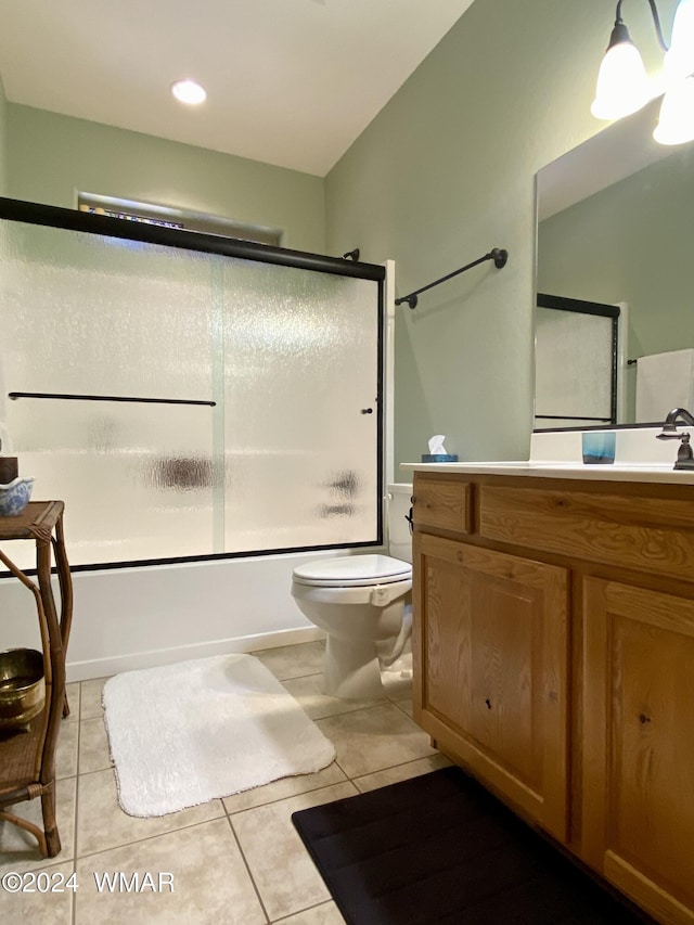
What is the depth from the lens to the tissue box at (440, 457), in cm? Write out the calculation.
Edges: (421, 458), (458, 458)
Real size parallel to the image plane ≈ 14.4 cm
Apparent size = 458 − 421 = 37 px
Focal length ≈ 510 px
Depth = focal length × real size / apparent size = 510 × 14.4 / 37 = 198.5 cm
